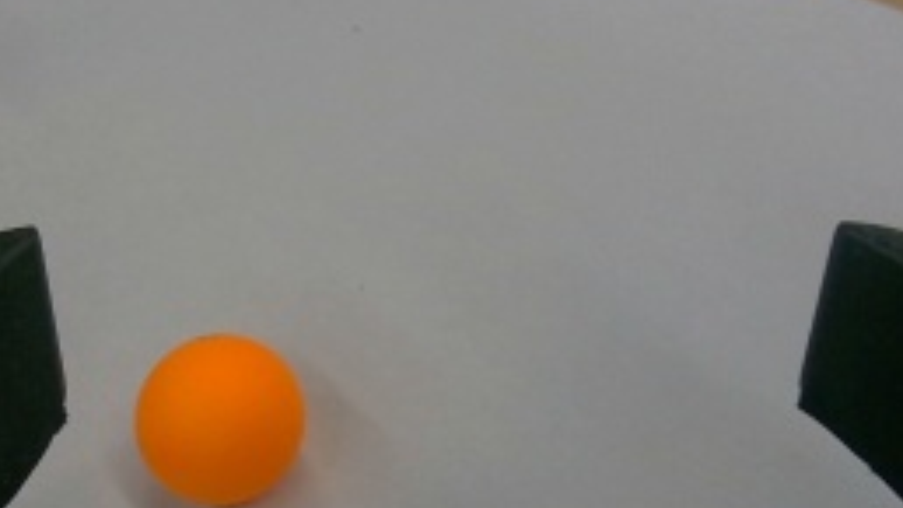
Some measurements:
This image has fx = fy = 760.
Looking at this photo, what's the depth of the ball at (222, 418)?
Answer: 16.9 cm.
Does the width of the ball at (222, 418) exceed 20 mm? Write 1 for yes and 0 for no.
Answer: 1
